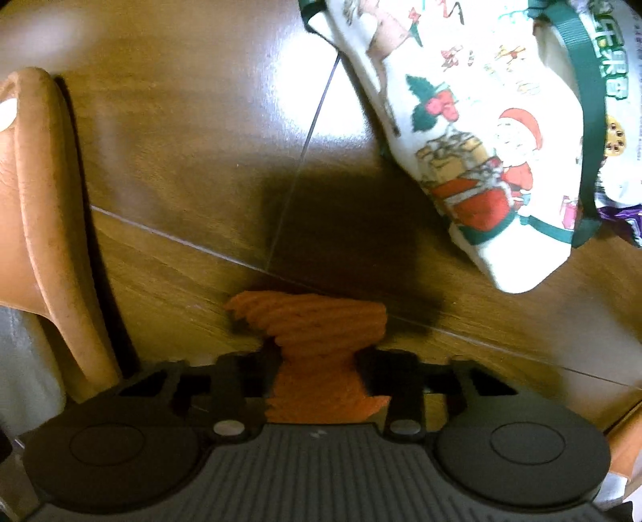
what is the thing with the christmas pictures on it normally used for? it's a bag, so it's normally used for holding and carrying things.
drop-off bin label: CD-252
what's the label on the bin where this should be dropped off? the bin's label is CD-252.
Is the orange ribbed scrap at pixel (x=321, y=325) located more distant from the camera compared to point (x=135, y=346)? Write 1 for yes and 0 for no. 0
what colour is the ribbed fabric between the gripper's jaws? it's orange.
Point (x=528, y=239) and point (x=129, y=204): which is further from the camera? Point (x=129, y=204)
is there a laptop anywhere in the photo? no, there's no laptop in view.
